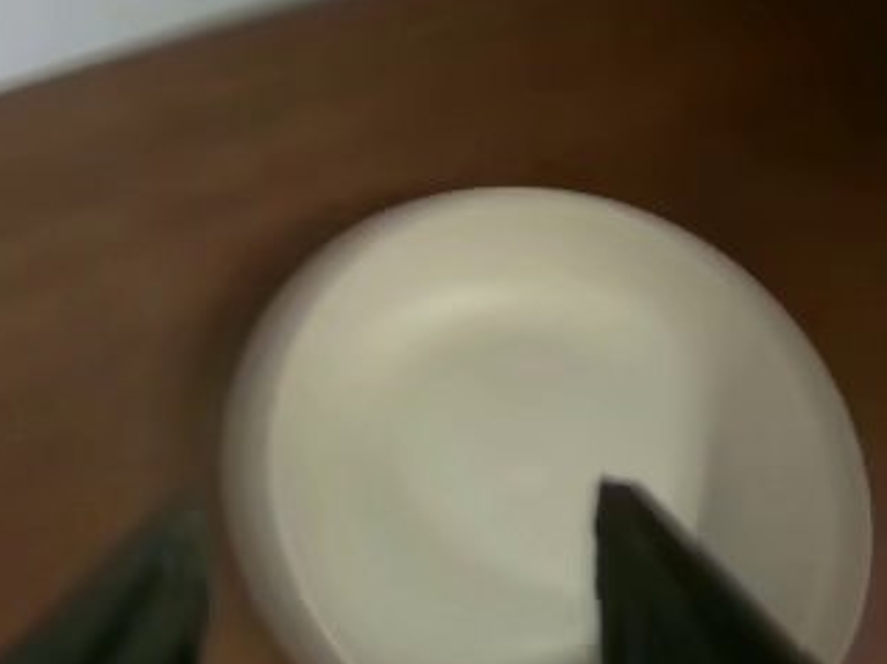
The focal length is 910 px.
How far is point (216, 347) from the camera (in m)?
0.367
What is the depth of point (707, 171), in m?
0.428
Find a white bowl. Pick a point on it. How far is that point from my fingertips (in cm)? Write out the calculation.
Where the fingertips would meet: pixel (374, 538), depth ≈ 9.5 cm
White bowl: pixel (517, 347), depth ≈ 37.3 cm
Ahead = object depth − fingertip depth = 37.3 − 9.5 = 27.8 cm
Right of the fingertips ≈ 5.8 cm
Down from the fingertips ≈ 2.3 cm
Total distance = √(ahead² + right² + down²) = √(27.8² + 5.8² + 2.3²) = 28.5 cm
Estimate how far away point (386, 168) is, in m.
0.420
